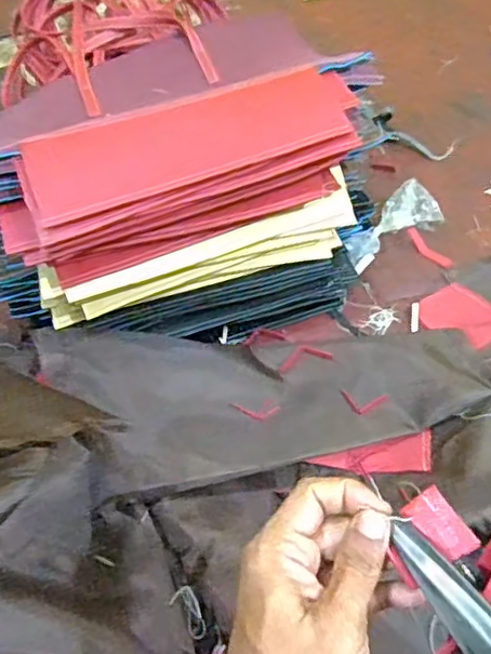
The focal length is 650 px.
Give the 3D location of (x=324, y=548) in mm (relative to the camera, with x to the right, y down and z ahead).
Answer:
(39, 108, 314)

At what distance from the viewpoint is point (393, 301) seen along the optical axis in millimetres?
812

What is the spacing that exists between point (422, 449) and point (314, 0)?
1106 mm

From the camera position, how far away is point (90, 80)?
2.684ft

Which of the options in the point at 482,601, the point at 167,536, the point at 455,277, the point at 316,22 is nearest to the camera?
the point at 482,601

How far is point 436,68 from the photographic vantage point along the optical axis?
4.036 ft

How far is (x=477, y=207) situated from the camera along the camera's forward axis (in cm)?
91.4

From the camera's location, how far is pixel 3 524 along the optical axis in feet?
1.462

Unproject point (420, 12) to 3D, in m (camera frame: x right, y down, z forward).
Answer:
(0.367, -0.660, 1.386)

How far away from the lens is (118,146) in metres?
0.655

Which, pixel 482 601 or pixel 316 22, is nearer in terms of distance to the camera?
pixel 482 601

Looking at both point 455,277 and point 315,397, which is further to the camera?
point 455,277

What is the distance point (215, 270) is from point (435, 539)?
1.472ft

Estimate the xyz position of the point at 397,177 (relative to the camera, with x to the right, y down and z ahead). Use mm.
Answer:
(221, -217, 954)

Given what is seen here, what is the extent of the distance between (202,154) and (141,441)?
293 mm

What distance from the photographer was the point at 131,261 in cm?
66.4

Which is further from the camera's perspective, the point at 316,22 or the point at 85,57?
the point at 316,22

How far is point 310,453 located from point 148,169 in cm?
32.9

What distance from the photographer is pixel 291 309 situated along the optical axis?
0.771 m

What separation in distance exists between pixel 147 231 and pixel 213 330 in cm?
14.6

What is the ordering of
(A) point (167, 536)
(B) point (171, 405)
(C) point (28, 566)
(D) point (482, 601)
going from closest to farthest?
(D) point (482, 601)
(C) point (28, 566)
(A) point (167, 536)
(B) point (171, 405)

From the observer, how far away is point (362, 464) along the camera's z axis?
0.645m

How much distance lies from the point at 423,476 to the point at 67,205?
42.5 cm
